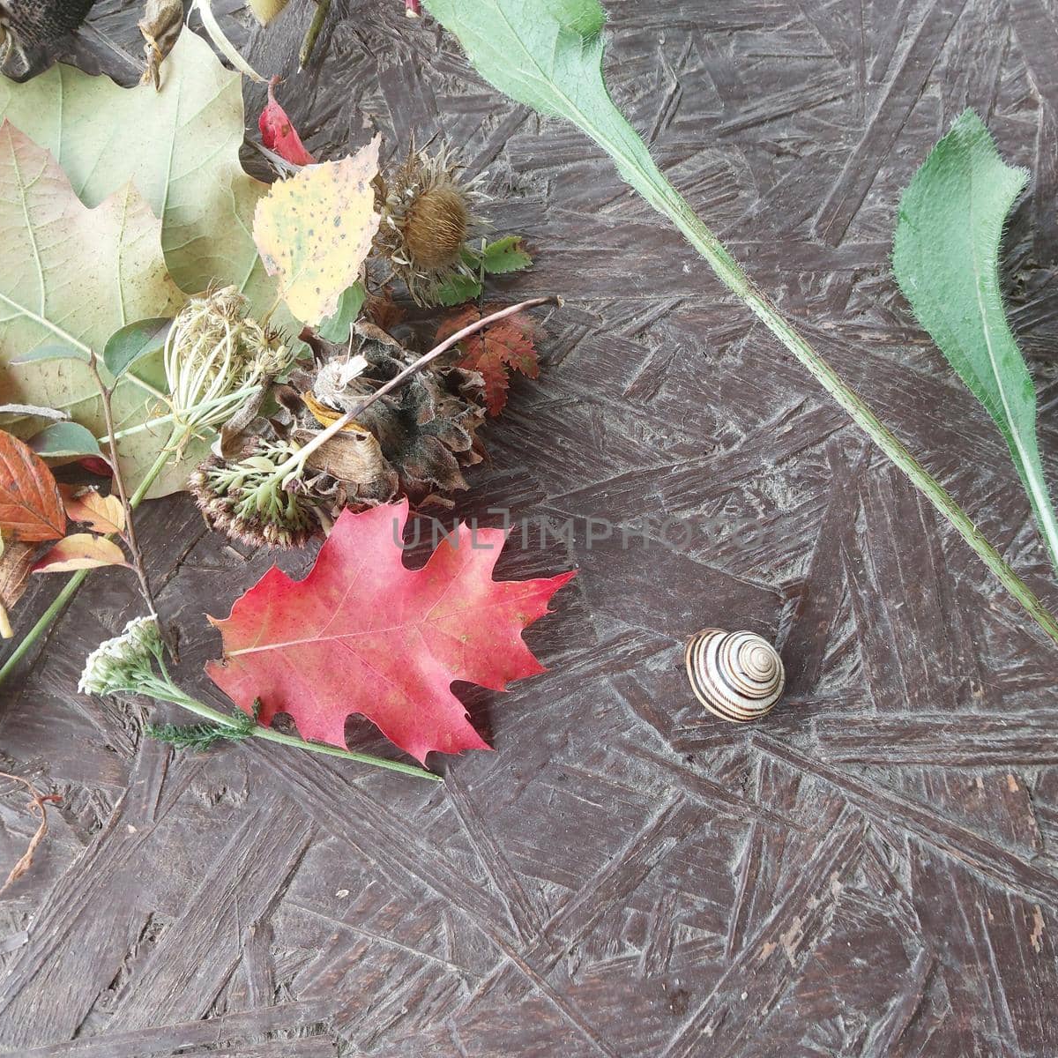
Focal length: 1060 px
Question: What size is the dried seed pod at (425, 222) along its longest edge?
Options: 0.26m | 0.03m | 0.07m | 0.13m
Answer: 0.03m

Question: Looking at the dried seed pod at (425, 222), how wide is it?
Options: 0.04m | 0.02m | 0.10m | 0.06m
Answer: 0.02m

Question: Tell me how wide the red oak leaf at (381, 634) is.
Options: 0.04m | 0.05m | 0.08m
Answer: 0.05m

